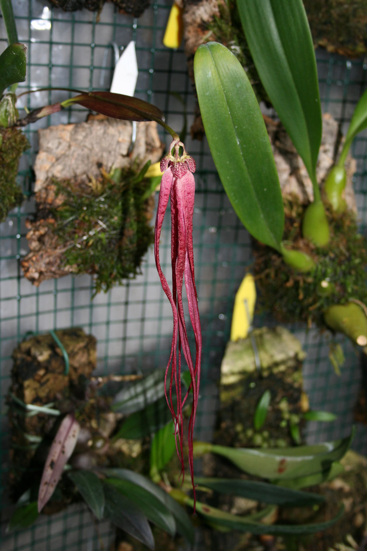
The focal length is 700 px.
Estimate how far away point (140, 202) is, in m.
0.555
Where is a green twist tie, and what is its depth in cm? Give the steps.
Pixel: (62, 350)
Edge pixels: (51, 329), (68, 374)
Size in pixels = √((68 - 51)² + (374 - 329)²) = 48 px
Real size ≈ 3.9 cm
Distance = focal length · real size / size in pixels = 700 · 3.9 / 48 = 56.9 cm
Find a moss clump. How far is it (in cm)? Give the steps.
Pixel: (105, 225)
Edge pixels: (97, 291), (115, 170)
Size in pixels = √((115 - 97)² + (291 - 170)²) = 122 px
Real size ≈ 9.5 cm
Distance = focal length · real size / size in pixels = 700 · 9.5 / 122 = 54.5 cm
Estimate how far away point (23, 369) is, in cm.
56.2
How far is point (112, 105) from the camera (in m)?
0.467
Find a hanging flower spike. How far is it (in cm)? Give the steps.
Pixel: (181, 269)
Edge pixels: (176, 140), (193, 487)
Size in pixels = √((193 - 176)² + (487 - 140)²) = 347 px
Real size ≈ 19.5 cm
Distance = focal length · real size / size in pixels = 700 · 19.5 / 347 = 39.3 cm
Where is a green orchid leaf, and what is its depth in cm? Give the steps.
Pixel: (240, 141)
Edge pixels: (208, 42), (276, 249)
Size in pixels = √((276 - 208)² + (249 - 42)²) = 218 px
Real size ≈ 14.5 cm
Distance = focal length · real size / size in pixels = 700 · 14.5 / 218 = 46.6 cm
